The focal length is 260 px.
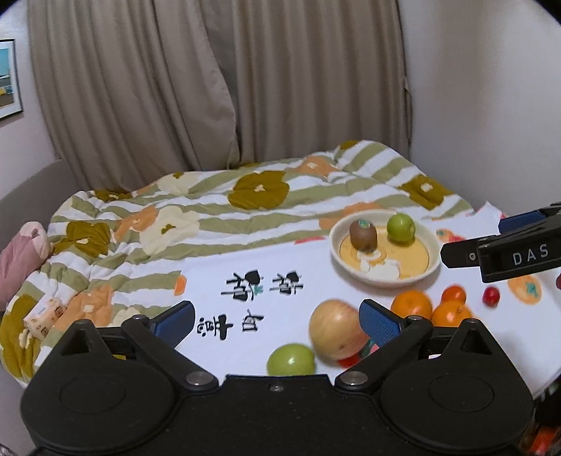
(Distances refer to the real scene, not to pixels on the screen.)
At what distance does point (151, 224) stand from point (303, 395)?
3.473ft

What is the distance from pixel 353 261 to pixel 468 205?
64.8 centimetres

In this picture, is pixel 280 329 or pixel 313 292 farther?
pixel 313 292

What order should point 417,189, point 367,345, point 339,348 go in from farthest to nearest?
point 417,189, point 367,345, point 339,348

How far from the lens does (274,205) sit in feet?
3.214

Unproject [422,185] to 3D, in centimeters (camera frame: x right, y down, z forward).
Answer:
(59.4, -23.5, 92.8)

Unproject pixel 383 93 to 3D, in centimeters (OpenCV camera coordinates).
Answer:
(62.4, -87.4, 124.5)

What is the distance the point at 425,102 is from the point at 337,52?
54.5cm

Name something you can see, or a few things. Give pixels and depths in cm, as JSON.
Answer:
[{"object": "small red fruit", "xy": [491, 296], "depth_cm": 28.7}, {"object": "large red-yellow apple", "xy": [336, 329], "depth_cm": 26.0}]

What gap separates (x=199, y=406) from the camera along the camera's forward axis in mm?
51

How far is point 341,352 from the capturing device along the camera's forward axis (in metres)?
0.261

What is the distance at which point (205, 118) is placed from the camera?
1127mm

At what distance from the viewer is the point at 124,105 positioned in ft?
3.554

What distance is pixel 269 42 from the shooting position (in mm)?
1027

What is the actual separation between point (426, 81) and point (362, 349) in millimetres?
1402

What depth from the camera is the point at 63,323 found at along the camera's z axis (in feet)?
1.836

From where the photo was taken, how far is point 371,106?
1.295m

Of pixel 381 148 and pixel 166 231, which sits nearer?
pixel 166 231
